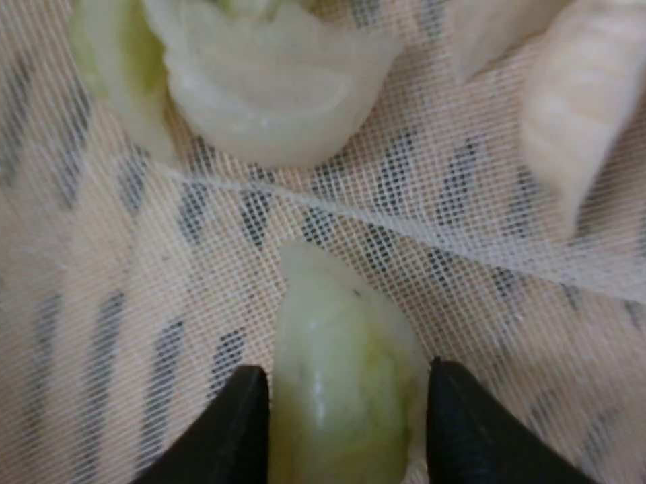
the spot at (193, 263) farther than the spot at (628, 91) by:
2cm.
depth reading for the spot at (186, 198):
13cm.
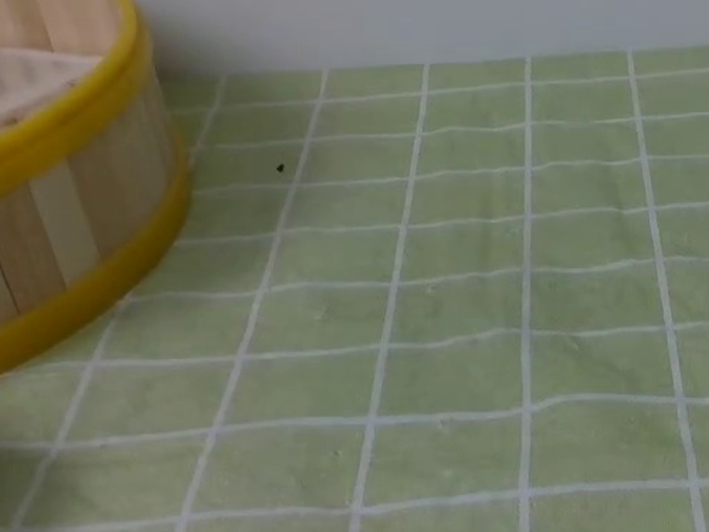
depth reading for the spot at (309, 260):
48cm.
